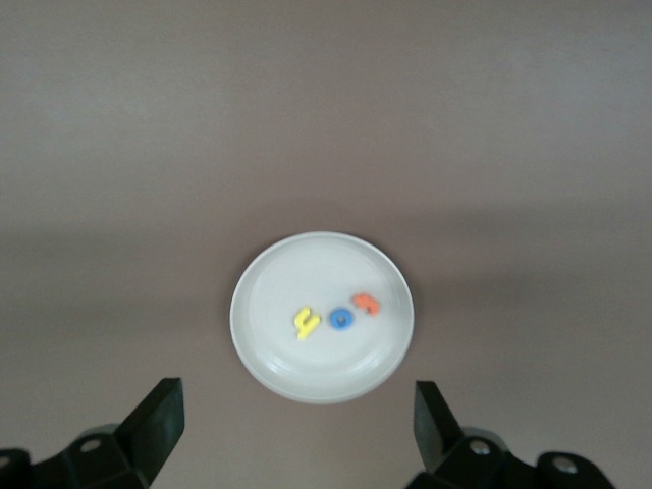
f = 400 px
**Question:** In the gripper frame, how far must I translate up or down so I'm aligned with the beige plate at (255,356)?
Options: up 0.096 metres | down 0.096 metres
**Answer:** down 0.096 metres

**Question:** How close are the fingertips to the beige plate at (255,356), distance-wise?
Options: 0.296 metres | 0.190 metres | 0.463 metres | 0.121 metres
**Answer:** 0.296 metres

